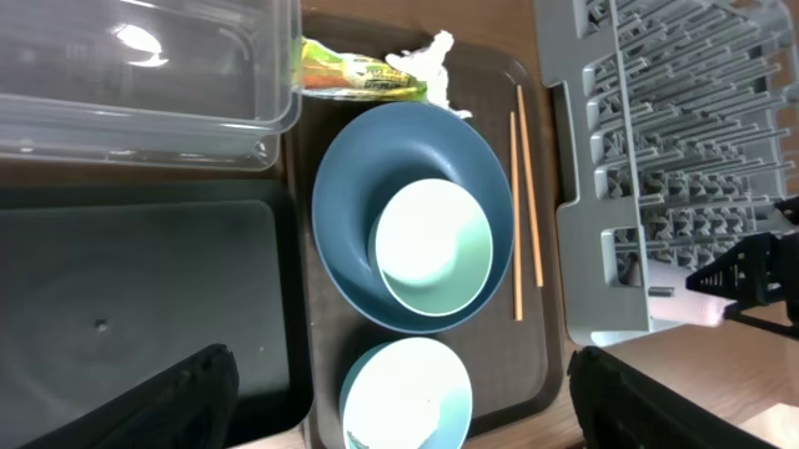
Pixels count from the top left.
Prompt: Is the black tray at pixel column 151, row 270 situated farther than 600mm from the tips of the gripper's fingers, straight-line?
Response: No

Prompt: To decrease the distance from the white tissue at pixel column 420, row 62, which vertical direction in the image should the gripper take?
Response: Up

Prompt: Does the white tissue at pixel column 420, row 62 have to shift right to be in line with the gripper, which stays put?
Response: No

